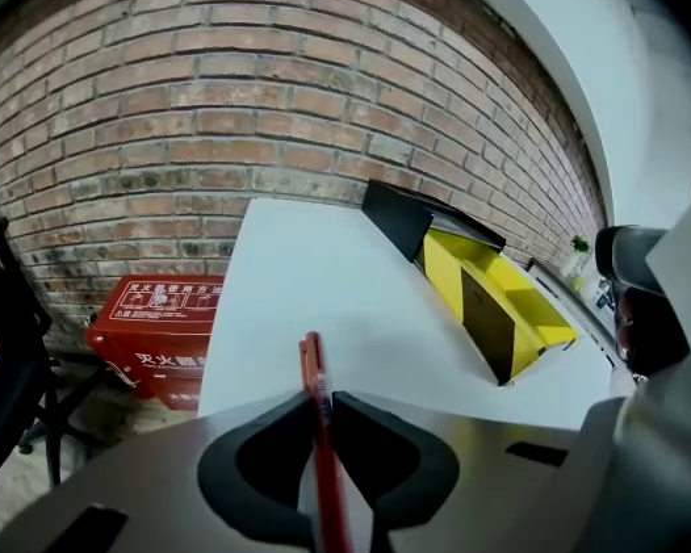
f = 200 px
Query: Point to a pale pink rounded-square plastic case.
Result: Not in the image.
Query: How big is the depth gap between pixel (365, 166) and pixel (338, 126)? (Unit: cm)
Result: 6.9 cm.
Query: At what distance from the camera does the red case at pixel (160, 309) appear? (Unit: cm)
Result: 33.2 cm.
